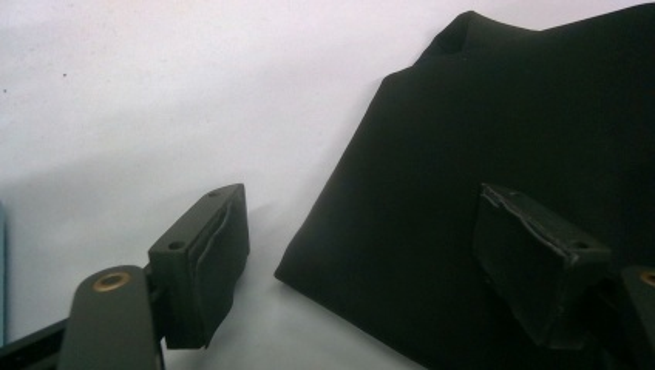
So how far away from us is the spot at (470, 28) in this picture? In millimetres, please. approx. 156 mm
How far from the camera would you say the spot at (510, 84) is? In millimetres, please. approx. 136 mm
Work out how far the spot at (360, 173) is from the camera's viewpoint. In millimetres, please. approx. 121 mm
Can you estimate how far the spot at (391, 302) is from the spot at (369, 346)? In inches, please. approx. 0.7 in
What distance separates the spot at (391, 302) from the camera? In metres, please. approx. 0.087 m
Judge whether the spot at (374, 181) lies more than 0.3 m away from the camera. no
